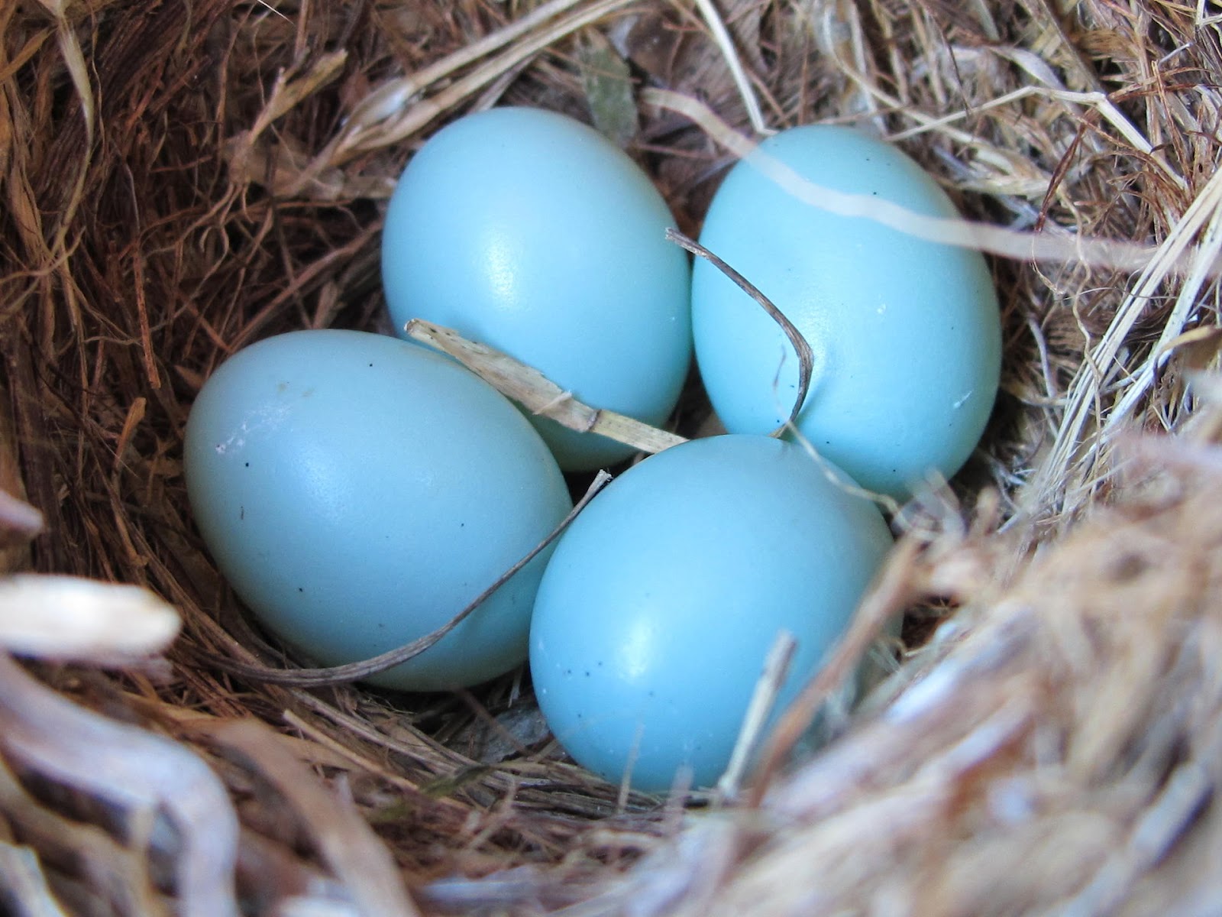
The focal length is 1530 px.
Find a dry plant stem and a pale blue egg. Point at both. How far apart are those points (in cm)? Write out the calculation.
Dry plant stem: pixel (409, 647), depth ≈ 7.3 cm
Pale blue egg: pixel (372, 503), depth ≈ 7.3 cm
Gap across the image ≈ 0.7 cm
Depth gap = 7.3 - 7.3 = 0.0 cm
Straight-line distance = √(gap across the image² + depth gap²) = √(0.7² + 0.0²) = 0.7 cm
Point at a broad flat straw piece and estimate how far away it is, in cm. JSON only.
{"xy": [539, 389], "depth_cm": 8.2}
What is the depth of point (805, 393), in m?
0.078
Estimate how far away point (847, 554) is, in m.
0.071
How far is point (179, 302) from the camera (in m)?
0.085
